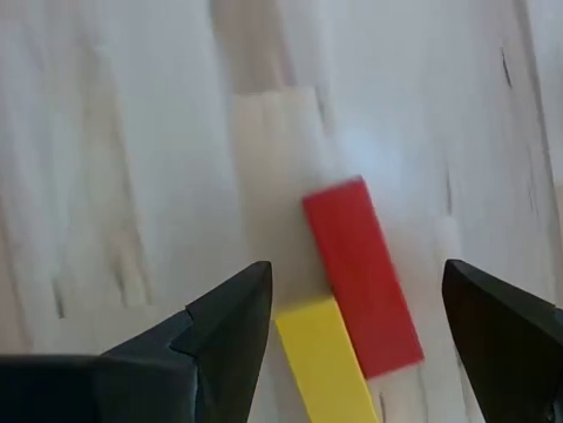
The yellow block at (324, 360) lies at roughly 14.1 cm from the camera.
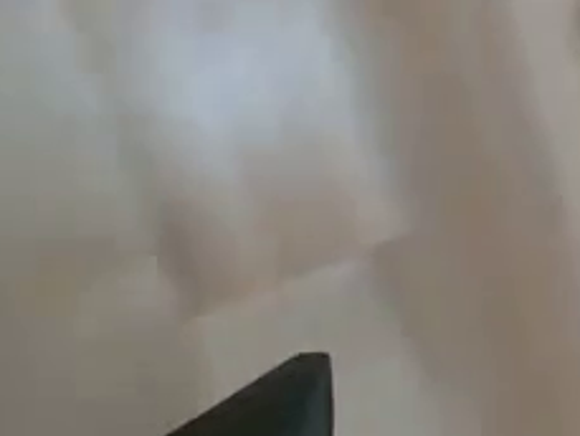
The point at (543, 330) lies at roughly 16.8 cm from the camera.
